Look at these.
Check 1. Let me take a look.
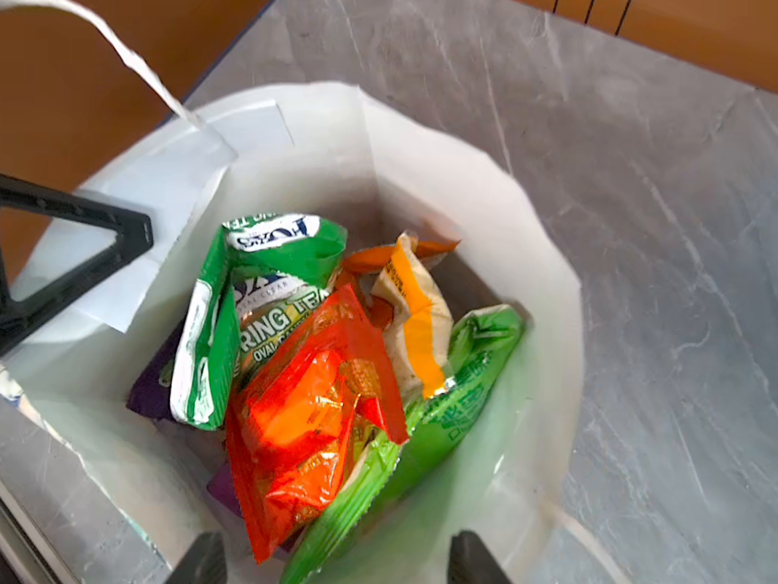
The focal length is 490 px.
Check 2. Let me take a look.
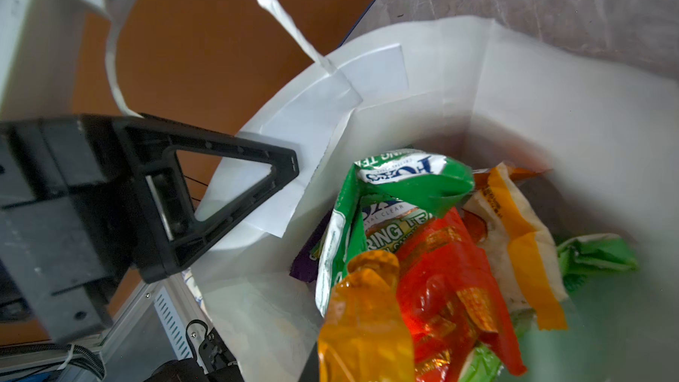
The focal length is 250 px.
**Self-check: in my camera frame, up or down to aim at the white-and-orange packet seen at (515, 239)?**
up

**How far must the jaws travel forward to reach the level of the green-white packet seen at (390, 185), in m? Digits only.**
0.056

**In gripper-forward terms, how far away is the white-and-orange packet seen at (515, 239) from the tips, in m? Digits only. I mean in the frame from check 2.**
0.051

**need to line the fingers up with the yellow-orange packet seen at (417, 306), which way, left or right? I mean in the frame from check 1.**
right

